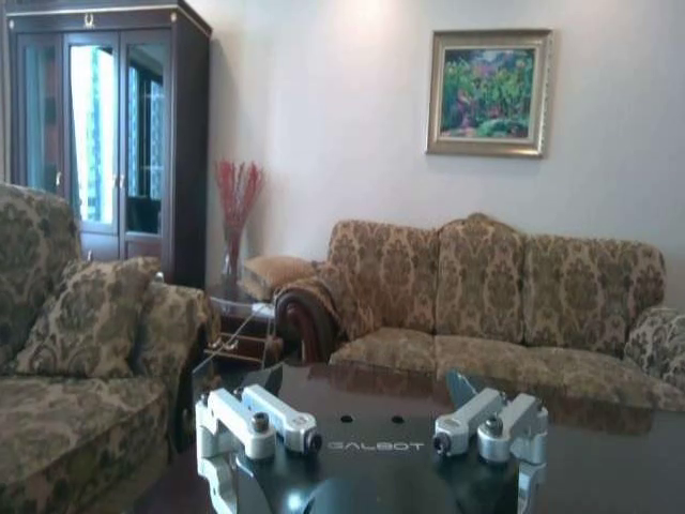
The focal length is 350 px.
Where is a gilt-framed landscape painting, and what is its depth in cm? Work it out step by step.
Location: (490, 74)
Endpoints: (432, 88), (548, 94)
Span in the image = √((548 − 432)² + (94 − 88)²) = 116 px
Physical span ≈ 78.6 cm
Depth = focal length × physical span ÷ span in the image = 350 × 78.6 ÷ 116 = 237.2 cm
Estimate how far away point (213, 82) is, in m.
2.936
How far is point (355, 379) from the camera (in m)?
1.262
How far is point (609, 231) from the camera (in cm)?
235.1
